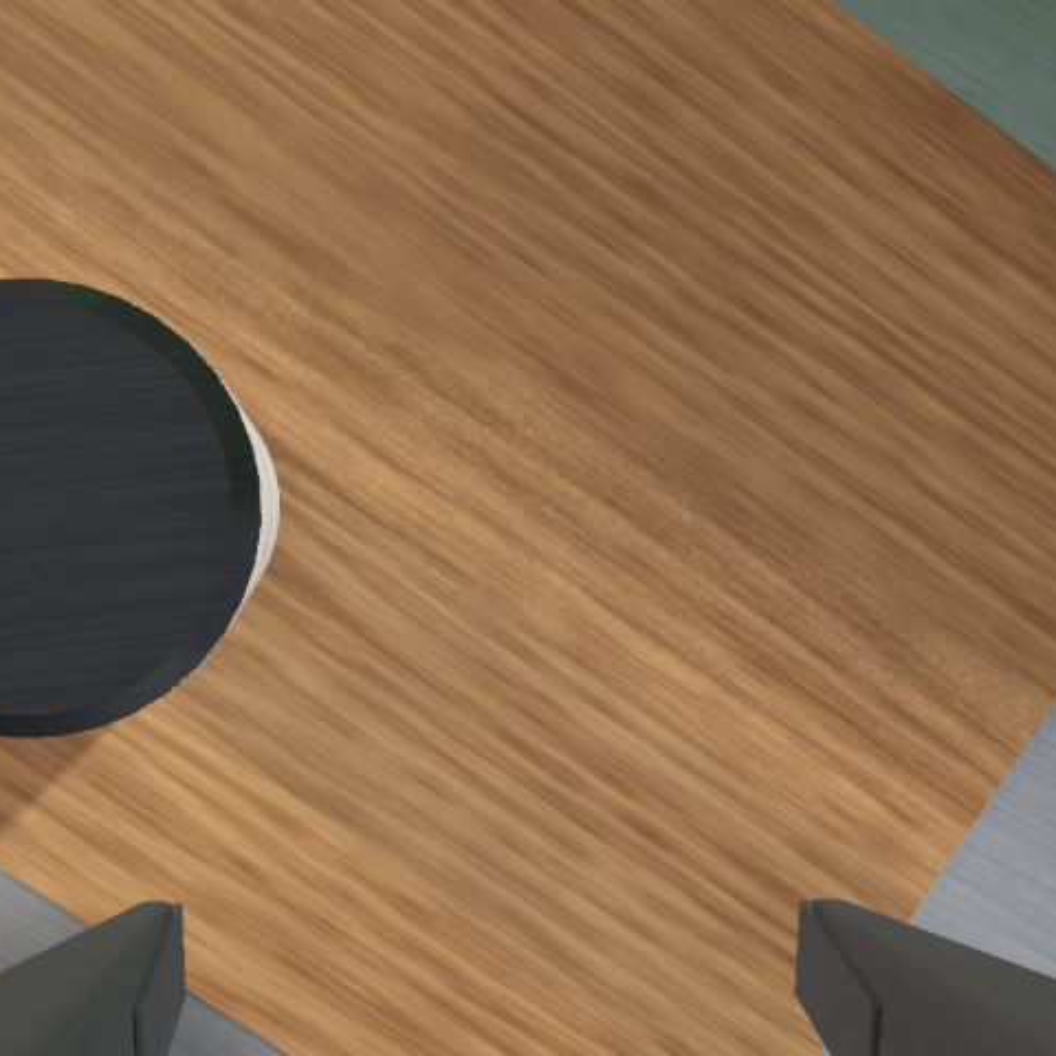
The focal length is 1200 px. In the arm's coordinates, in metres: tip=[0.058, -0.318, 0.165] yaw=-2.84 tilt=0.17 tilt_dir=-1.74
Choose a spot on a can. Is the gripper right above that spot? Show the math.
Can: at (29, 507)
Where the gripper would land: (388, 702)
Error right in the image ≈ -0.058 m
Error up in the image ≈ 0.048 m
Image right, in the arm's axes = (cos(yaw), sin(yaw)) = (cos(-2.84), sin(-2.84)) = (-0.955, -0.297)
Image up, in the arm's axes = (-sin(yaw), cos(yaw)) = (0.297, -0.955)
Move = error right × image right + error up × image up = -0.058 × (-0.955, -0.297) + 0.048 × (0.297, -0.955) = (0.070, -0.029) m
Goal = tip + move = (0.058, -0.318) + (0.070, -0.029) = (0.128, -0.347) m
Length of the move = √(0.070² + (-0.029)²) = 0.076 m
Lined up (within 0.02 m)? 0.076 ≥ 0.02, so no
